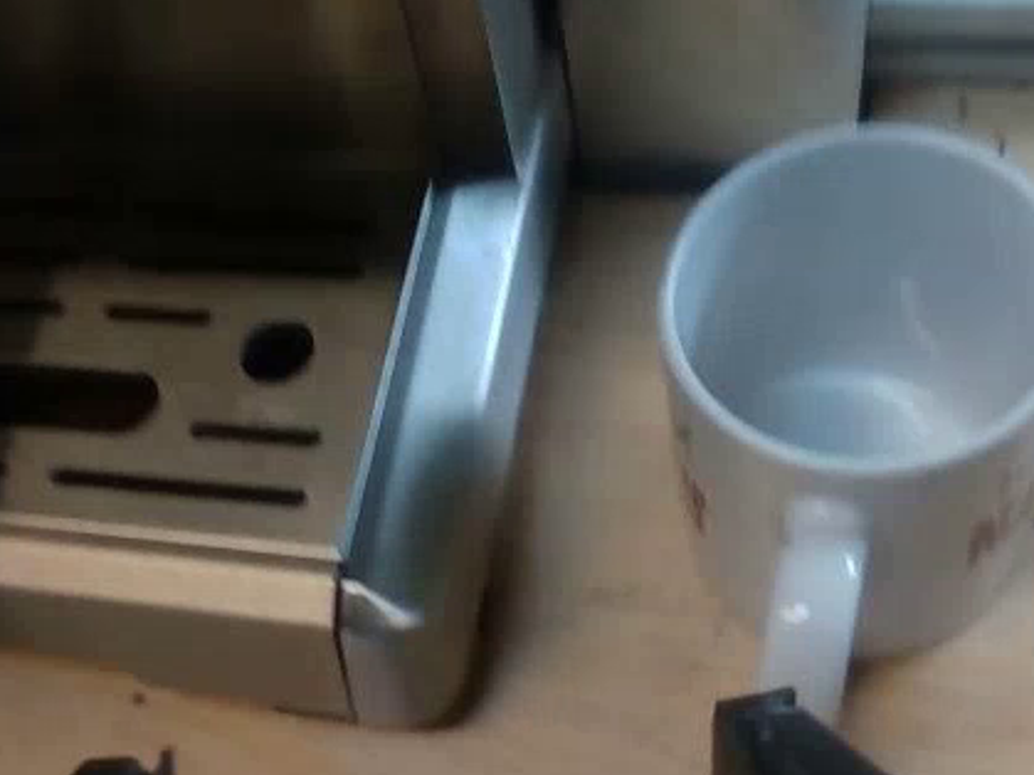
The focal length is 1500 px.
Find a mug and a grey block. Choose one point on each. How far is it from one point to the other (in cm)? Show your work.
Mug: pixel (884, 376), depth ≈ 38.1 cm
Grey block: pixel (709, 18), depth ≈ 38.6 cm
Gap in the image plane ≈ 10.1 cm
Depth gap = 38.6 - 38.1 = 0.5 cm
Straight-line distance = √(gap in the image plane² + depth gap²) = √(10.1² + 0.5²) = 10.1 cm
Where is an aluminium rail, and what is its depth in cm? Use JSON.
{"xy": [1017, 6], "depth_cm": 40.3}
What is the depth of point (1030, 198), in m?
0.303
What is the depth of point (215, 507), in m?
0.358
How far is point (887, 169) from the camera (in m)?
0.321
